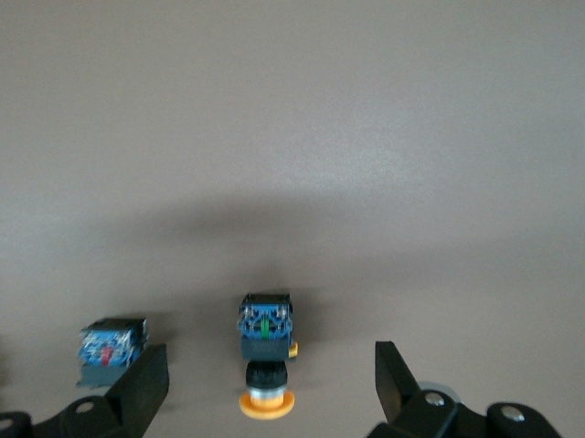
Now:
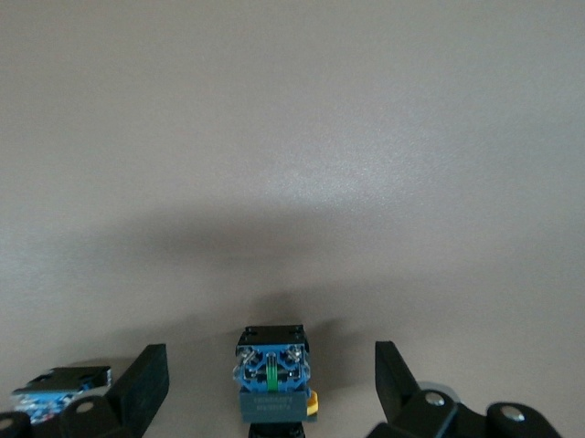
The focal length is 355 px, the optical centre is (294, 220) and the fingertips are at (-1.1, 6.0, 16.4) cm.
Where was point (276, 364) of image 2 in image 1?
[268, 320]
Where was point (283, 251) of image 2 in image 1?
[279, 234]
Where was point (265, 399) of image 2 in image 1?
[259, 344]
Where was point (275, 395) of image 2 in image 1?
[266, 341]
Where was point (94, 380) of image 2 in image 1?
[135, 327]
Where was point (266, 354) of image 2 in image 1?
[261, 312]
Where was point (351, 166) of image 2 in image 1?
[349, 162]
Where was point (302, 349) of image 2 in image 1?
[287, 309]
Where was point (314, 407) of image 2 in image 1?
[294, 352]
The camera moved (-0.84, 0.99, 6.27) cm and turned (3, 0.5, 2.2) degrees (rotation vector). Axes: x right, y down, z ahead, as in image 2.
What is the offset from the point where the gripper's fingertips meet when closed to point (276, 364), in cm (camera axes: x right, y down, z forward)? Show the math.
Match in image 1: (268, 320)
Lens distortion: small
Corrected for the turn = (268, 320) rotated by (-3, -0.5, -2.2) degrees = (269, 341)
Shift in y = 341 - 364 = -23 px
Pixels from centre = 341 - 220 = 121 px
Depth = (focal length * move down - pixels from centre * move ahead) / shift = (355 * 0.99 - 121 * 6.27) / (-23) = (351.45 - 758.67) / (-23) = -407.22 / (-23) = 17.7 cm
Right of the camera = (x - centre x) * depth / focal length = (276 - 294) * 17.7 / 355 = -0.9 cm
Down from the camera = (y - centre y) * depth / focal length = (364 - 220) * 17.7 / 355 = 7.2 cm
From the fingertips = (right, down, depth) - fingertips = (-0.9, 7.2, 17.7) - (-1.1, 6.0, 16.4) = (0.2, 1.2, 1.3) cm
Is that point where the fingertips would close? maybe
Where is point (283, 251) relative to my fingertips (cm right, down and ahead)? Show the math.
Match in image 1: (279, 234)
Lens distortion: small
Corrected for the turn = (279, 234) rotated by (-3, -0.5, -2.2) degrees = (277, 253)
Shift in x = 277 - 283 = -6 px, too small to triangulate
Estimated depth: about 19.6 cm
Right of the camera = (x - centre x) * depth / focal length = (283 - 294) * 19.6 / 355 = -0.6 cm
Down from the camera = (y - centre y) * depth / focal length = (251 - 220) * 19.6 / 355 = 1.7 cm
From the fingertips = (right, down, depth) - fingertips = (-0.6, 1.7, 19.6) - (-1.1, 6.0, 16.4) = (0.5, -4.3, 3.2) cm
Is that point where the fingertips would close? no
